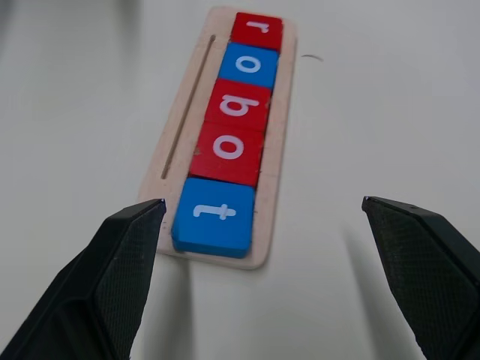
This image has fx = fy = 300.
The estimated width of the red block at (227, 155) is 3.0 cm.
